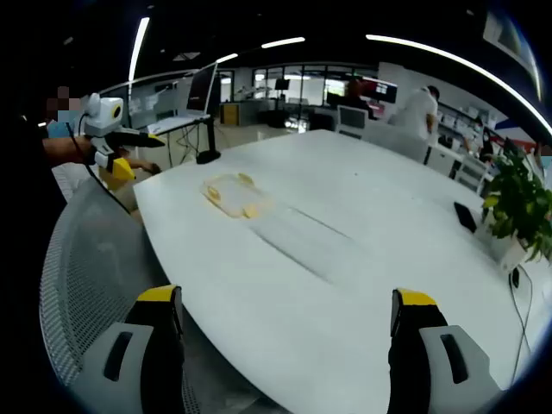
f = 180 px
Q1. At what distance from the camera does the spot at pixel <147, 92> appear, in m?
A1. 3.53 meters

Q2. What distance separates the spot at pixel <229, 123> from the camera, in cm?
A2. 465 centimeters

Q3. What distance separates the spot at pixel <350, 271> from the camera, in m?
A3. 0.27 meters

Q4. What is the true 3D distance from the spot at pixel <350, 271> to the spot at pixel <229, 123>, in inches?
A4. 209 inches

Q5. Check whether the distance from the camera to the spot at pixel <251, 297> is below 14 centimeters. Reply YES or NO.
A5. NO

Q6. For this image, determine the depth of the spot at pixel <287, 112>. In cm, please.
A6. 478 centimeters

